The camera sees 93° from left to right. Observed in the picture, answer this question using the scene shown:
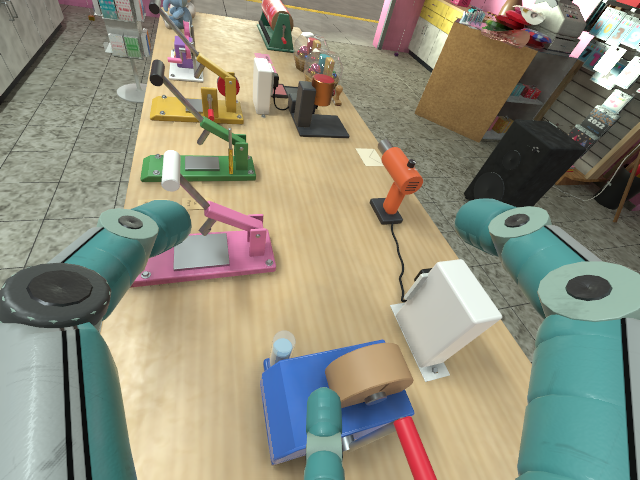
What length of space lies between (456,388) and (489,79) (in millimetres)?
3501

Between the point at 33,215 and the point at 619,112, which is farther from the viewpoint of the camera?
the point at 619,112

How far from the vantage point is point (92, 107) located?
2.487 metres

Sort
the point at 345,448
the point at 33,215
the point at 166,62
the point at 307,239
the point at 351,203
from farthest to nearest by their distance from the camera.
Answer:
the point at 33,215
the point at 166,62
the point at 351,203
the point at 307,239
the point at 345,448

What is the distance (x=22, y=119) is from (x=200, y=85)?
6.507ft

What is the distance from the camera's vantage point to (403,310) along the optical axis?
642mm

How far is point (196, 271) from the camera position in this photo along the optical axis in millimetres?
629

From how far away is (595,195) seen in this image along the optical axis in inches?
122.84

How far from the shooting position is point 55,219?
5.601ft

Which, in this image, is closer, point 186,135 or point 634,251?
point 186,135

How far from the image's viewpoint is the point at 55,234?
1.643 m

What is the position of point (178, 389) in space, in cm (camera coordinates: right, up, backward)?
(-23.4, -24.7, -50.1)

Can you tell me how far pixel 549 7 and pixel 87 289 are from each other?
4.233m

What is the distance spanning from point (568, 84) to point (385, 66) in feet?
8.013

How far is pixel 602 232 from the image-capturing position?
272.7 cm

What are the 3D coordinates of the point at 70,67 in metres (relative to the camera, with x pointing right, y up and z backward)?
(-2.342, 1.619, -2.843)

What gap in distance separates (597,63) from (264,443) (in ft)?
12.824

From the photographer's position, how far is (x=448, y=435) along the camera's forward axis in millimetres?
534

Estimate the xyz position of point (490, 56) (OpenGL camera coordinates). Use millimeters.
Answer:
(1690, 1819, -3002)

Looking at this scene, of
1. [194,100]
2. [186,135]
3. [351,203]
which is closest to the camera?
[351,203]

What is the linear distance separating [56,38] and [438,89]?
412.7cm

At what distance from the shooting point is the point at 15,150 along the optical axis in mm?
1999

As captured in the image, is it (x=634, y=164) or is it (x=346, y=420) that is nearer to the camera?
(x=346, y=420)
